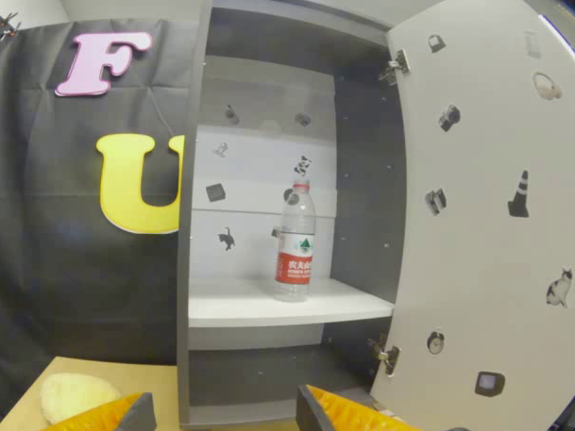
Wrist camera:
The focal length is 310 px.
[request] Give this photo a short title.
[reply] Open Cabinet with Stickers
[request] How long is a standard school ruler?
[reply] A standard school ruler is about 30 centimetres long.
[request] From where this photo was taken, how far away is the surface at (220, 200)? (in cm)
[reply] About 67.2 cm.
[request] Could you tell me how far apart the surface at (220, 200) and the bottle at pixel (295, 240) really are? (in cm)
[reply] Around 24.2 cm.
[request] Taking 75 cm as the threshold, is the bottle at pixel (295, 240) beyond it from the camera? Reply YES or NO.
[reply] NO.
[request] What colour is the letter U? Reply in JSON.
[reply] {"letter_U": "yellow"}
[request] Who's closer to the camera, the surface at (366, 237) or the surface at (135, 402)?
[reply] Should be the surface at (135, 402).
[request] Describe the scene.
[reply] An open grey cabinet with a white shelf holds a clear plastic bottle, and small dark stickers decorate its back panel and open door. To the left, a pink letter and a yellow letter hang on a black backdrop above a light wooden surface. Parts of a gripper with orange fingers show at the bottom edge.
